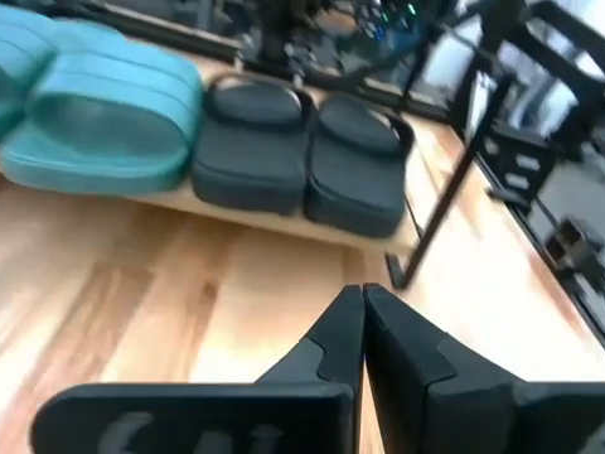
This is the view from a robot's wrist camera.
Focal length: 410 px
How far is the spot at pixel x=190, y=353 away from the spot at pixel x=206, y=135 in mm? 152
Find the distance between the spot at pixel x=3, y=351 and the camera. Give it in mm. 212
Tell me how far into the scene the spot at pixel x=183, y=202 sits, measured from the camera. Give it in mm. 283
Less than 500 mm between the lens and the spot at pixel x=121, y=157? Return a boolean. True
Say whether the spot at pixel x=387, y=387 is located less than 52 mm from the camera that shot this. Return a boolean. False
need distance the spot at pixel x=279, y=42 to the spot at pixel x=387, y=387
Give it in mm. 733
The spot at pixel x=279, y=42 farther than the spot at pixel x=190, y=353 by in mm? 482
